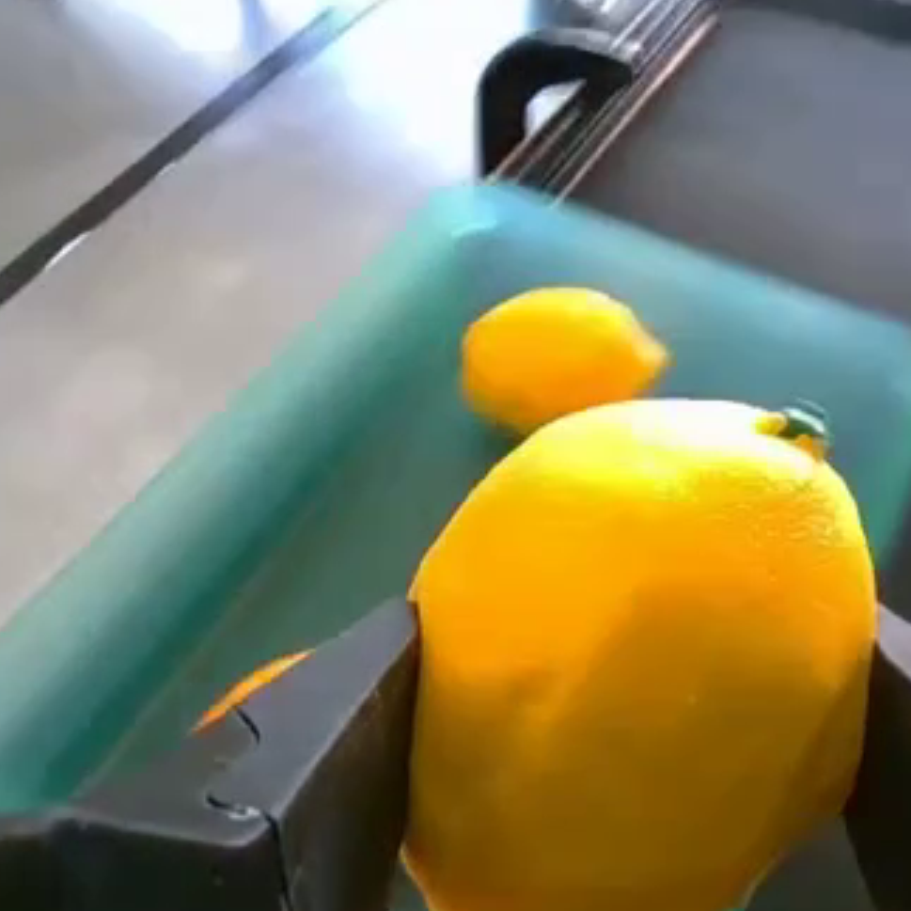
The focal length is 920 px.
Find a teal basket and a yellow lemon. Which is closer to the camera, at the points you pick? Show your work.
Teal basket: at (122, 638), depth ≈ 26.8 cm
Yellow lemon: at (559, 359), depth ≈ 30.3 cm
Compare the depths: 26.8 < 30.3
Closer to the camera: teal basket
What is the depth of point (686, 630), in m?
0.08
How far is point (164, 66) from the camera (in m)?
1.91
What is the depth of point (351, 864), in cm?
7.0
